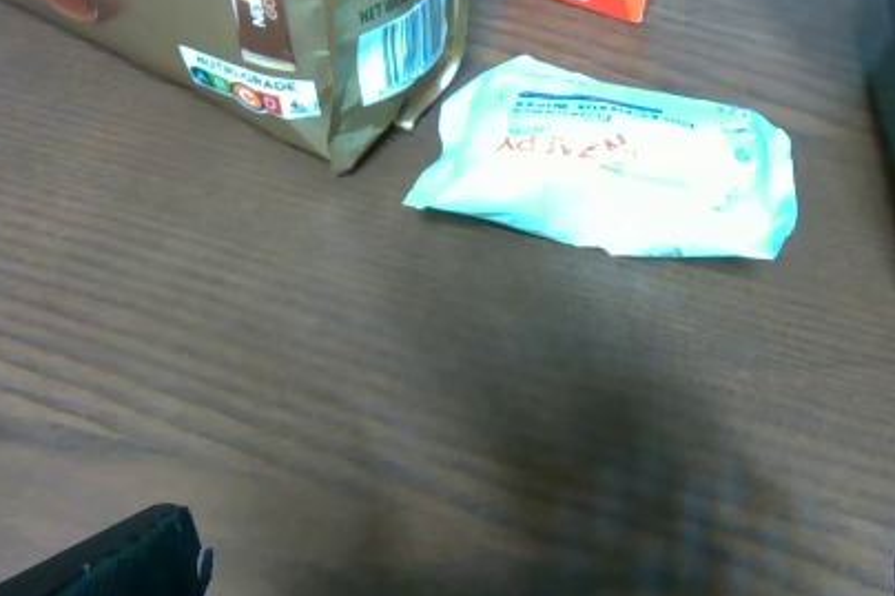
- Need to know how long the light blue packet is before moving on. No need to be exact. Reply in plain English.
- It's about 13 centimeters long.
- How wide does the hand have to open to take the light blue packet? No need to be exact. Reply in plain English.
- The light blue packet: about 6 centimeters.
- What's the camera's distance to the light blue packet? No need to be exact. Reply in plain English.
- It's 23 centimeters away.
